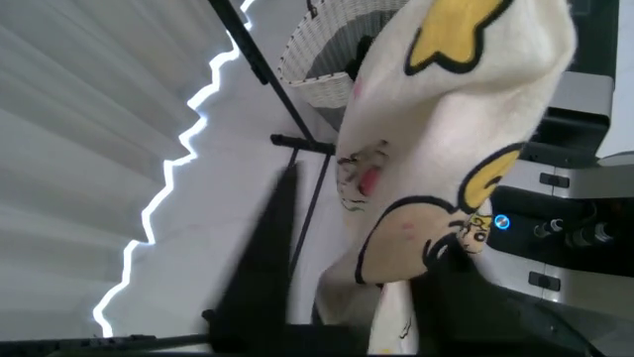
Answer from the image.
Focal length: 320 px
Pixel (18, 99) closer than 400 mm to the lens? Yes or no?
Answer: No
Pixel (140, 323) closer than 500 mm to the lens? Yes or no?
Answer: No
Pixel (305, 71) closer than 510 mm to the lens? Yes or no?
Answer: No
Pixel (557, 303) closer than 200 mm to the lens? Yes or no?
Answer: No
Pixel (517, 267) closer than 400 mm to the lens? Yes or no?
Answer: Yes
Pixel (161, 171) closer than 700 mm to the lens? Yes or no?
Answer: No
